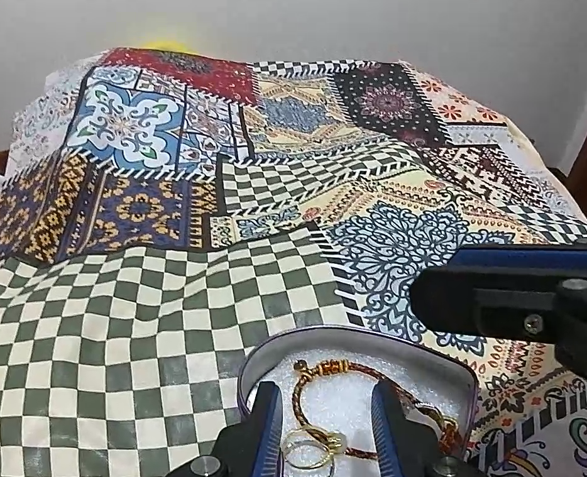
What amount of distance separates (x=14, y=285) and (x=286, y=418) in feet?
0.677

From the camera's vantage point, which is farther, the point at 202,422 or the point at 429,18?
the point at 429,18

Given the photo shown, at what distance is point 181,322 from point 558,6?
1946 millimetres

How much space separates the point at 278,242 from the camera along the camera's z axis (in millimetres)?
270

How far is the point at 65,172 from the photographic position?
0.293 m

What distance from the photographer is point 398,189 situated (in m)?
0.313

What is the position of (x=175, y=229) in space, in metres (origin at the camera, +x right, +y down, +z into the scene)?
(-0.091, -0.009, 0.290)

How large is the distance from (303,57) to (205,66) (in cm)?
77.3

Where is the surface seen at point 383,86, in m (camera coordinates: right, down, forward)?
(0.153, -0.276, 0.640)

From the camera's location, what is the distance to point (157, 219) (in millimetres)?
301

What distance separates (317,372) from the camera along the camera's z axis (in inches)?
6.33

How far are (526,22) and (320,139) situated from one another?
1.491 metres

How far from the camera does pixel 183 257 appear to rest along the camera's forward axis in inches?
10.23

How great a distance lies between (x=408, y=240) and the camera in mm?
252

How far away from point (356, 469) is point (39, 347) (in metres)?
0.167

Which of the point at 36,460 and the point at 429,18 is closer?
the point at 36,460

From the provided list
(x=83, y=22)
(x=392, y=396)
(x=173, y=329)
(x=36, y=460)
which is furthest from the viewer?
(x=83, y=22)

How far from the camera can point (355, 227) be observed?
25.9cm

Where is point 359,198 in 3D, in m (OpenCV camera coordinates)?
(0.050, -0.031, 0.294)

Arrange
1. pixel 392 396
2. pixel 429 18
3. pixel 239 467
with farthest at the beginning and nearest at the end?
pixel 429 18
pixel 392 396
pixel 239 467

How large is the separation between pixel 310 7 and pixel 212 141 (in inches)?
39.68

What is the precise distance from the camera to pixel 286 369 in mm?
161
